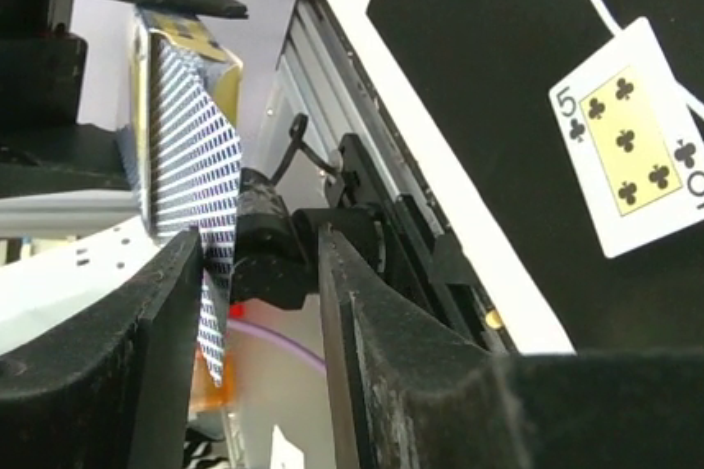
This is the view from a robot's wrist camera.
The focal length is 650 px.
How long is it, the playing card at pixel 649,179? It measures roughly 87 millimeters.
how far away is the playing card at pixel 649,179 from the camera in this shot I'd say 267 millimeters.
